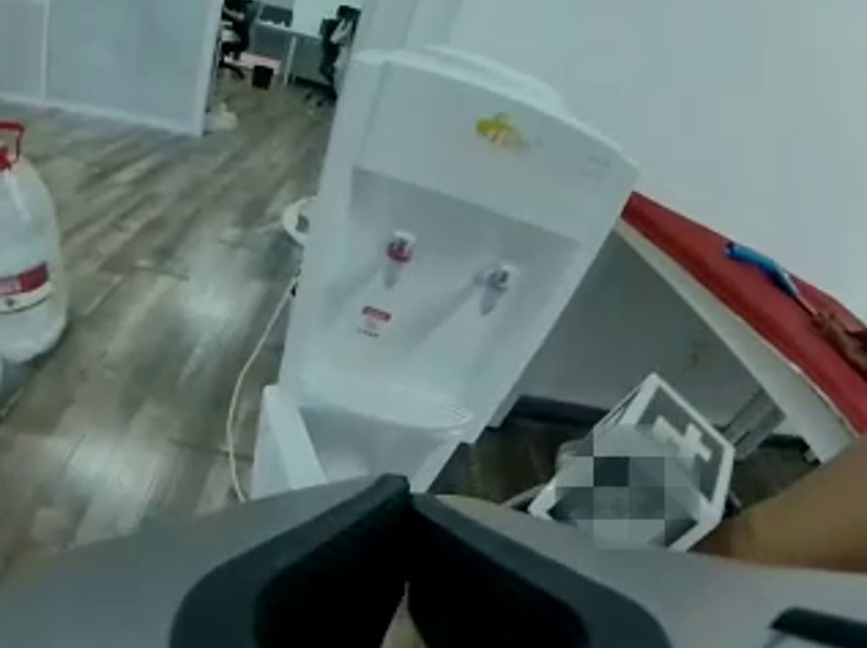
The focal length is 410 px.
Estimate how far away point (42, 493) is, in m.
0.61
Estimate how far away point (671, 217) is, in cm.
72.7
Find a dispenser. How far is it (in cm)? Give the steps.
Position in the image: (444, 255)
Edges: (305, 255), (550, 331)
Size in pixels = sqrt((550 - 305)^2 + (331 - 255)^2) = 257 px
Actual size: about 28.8 cm
Distance from the camera = focal length * actual size / size in pixels = 410 * 28.8 / 257 = 45.9 cm
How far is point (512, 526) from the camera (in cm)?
8.2
